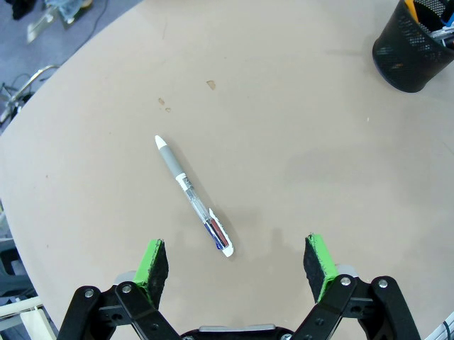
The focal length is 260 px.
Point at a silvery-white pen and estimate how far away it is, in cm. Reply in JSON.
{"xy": [192, 199], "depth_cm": 24.3}
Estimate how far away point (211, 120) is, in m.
0.258
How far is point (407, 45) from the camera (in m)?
0.173
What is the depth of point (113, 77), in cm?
28.4
